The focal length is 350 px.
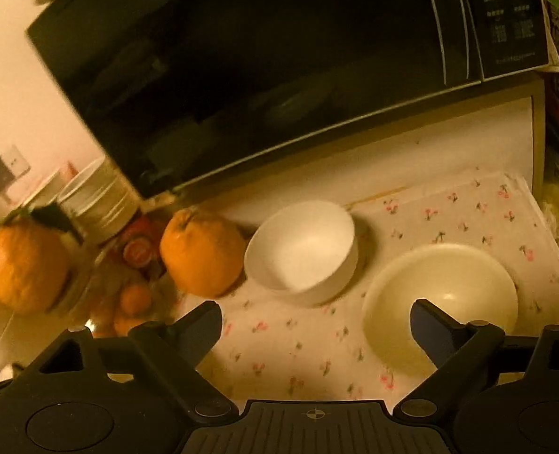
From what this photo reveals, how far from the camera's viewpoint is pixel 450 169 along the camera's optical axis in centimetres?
36.6

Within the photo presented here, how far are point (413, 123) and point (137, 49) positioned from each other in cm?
27.6

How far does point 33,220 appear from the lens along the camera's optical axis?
0.30m

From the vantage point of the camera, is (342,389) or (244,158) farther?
(244,158)

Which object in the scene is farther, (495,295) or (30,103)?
(30,103)

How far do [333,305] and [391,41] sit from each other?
23.5 cm

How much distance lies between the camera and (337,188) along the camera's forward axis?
398 mm

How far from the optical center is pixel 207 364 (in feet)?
1.10

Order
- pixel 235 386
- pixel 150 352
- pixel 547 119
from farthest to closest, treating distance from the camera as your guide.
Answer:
pixel 547 119 > pixel 235 386 > pixel 150 352

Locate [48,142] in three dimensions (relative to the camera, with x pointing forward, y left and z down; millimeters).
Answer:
(431, 347, -121)

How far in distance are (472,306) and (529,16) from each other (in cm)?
25.1

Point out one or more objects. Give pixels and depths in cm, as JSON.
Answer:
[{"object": "orange", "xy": [201, 251], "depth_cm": 35.2}, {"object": "microwave", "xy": [269, 37], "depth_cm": 24.2}]

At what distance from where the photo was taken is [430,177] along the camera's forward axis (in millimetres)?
372

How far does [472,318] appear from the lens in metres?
0.24

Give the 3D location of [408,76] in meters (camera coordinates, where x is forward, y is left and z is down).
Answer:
(0.255, -0.103, -0.123)

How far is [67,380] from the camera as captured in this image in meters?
0.06

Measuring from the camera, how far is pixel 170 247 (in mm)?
357

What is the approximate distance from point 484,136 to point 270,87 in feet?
0.80
